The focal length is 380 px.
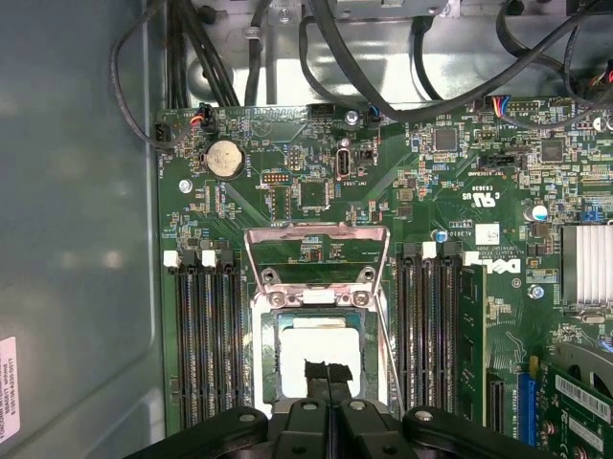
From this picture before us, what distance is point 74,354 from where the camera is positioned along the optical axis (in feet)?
0.482

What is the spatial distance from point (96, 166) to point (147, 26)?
10.0 cm

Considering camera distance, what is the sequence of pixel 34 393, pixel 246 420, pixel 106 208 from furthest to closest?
pixel 106 208 → pixel 34 393 → pixel 246 420

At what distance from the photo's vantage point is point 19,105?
12.4 cm

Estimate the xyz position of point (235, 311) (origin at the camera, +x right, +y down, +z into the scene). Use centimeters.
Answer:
(-4.0, 4.4, 21.7)

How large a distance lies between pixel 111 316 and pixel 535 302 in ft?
0.732

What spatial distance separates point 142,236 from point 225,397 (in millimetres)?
103

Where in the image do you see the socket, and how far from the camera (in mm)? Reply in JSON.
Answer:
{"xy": [270, 300], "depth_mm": 213}

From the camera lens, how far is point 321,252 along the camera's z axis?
216 millimetres

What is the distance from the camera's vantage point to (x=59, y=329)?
0.457 feet

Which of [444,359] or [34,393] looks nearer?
[34,393]

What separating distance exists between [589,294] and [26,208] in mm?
261

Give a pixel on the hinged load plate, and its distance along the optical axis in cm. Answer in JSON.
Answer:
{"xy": [317, 230], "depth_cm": 21.4}

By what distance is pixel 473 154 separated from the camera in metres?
0.212

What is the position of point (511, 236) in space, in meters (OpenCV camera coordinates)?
(0.117, 0.001, 0.212)

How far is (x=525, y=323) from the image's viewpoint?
21.3 cm

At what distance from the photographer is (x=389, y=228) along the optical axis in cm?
21.4

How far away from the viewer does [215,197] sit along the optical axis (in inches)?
8.60

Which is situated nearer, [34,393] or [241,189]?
[34,393]

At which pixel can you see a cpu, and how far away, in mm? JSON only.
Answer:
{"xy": [320, 347], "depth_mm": 209}
